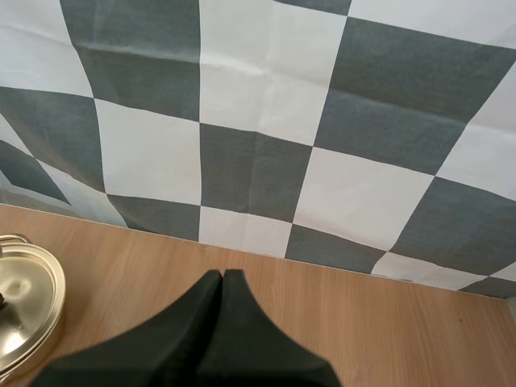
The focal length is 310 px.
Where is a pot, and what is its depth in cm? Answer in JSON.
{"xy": [33, 285], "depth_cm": 42.5}
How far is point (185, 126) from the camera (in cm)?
43.2
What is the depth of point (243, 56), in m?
0.358
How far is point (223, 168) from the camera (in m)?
0.470
